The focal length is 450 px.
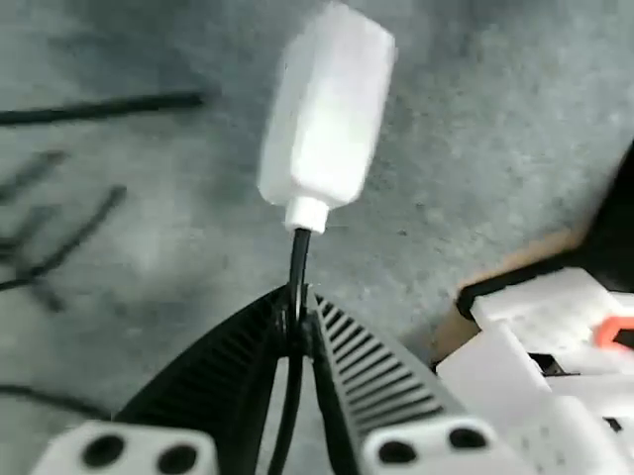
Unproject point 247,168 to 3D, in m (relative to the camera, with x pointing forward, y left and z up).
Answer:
(0.187, 0.029, 0.029)

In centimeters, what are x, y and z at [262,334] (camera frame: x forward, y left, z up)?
(11.1, 1.3, -2.4)

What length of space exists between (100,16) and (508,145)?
0.16m

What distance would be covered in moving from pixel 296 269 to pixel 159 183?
0.09 m

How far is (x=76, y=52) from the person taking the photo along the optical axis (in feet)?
0.54

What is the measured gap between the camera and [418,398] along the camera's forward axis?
0.09 m

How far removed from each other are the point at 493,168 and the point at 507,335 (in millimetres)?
78

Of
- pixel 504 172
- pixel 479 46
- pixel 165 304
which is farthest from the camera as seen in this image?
pixel 165 304

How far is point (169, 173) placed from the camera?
0.19 m

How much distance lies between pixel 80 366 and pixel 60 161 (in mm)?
112

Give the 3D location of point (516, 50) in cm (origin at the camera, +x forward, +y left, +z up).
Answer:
(16.9, -7.5, 7.0)

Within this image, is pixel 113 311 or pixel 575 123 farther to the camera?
pixel 113 311

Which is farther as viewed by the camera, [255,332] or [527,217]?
[527,217]

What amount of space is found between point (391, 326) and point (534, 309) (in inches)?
2.66

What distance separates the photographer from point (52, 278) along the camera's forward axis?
208mm

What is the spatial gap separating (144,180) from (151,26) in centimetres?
6.0

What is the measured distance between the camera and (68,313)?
0.712ft

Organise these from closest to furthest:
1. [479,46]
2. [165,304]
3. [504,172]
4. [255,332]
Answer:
[255,332] → [479,46] → [504,172] → [165,304]

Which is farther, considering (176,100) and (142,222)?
(142,222)

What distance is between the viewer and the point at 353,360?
9.7cm

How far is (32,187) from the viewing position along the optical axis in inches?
7.37

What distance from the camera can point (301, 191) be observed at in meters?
0.13

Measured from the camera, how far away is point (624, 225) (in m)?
0.21
